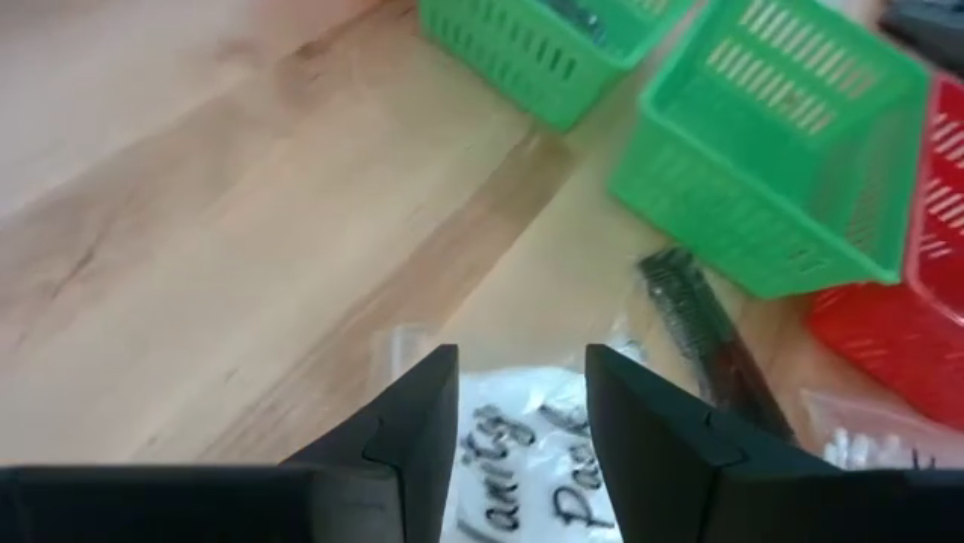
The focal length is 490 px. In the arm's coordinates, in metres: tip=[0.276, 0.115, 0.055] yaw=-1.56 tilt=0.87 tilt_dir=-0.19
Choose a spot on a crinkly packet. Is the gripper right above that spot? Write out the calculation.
Crinkly packet: at (526, 451)
Spot straight below the gripper: (492, 401)
Gap right in the picture: about 0.010 m
Gap up in the picture: about -0.013 m
Picture right, in the arm's axes = (cos(yaw), sin(yaw)) = (cos(-1.56), sin(-1.56)) = (0.011, -1.000)
Picture up, in the arm's axes = (-sin(yaw), cos(yaw)) = (1.000, 0.011)
Move = gap right * picture right + gap up * picture up = 0.010 * (0.011, -1.000) + (-0.013) * (1.000, 0.011) = (-0.013, -0.010) m
New position = tip + move = (0.276, 0.115) + (-0.013, -0.010) = (0.263, 0.105) m
Distance to move = sqrt((-0.013)^2 + (-0.010)^2) = 0.016 m
Lined up (within 0.02 m)? 0.016 < 0.02, so yes
